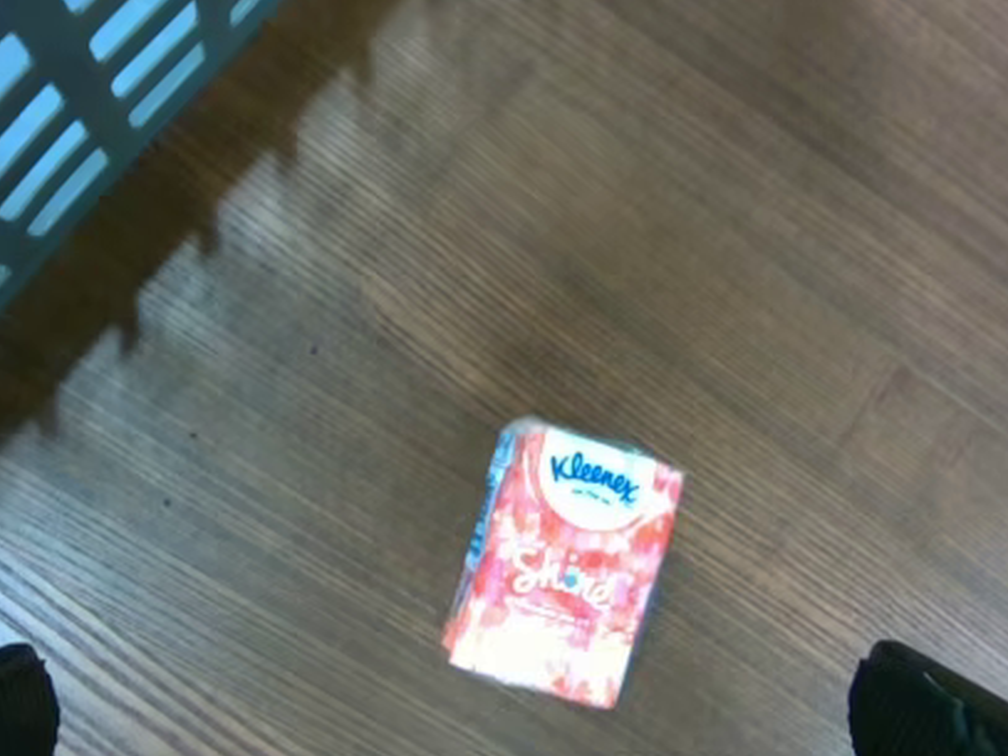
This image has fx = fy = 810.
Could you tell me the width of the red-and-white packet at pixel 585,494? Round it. Close to 5 centimeters.
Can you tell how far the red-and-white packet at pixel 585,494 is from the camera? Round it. Depth: 24 centimeters.
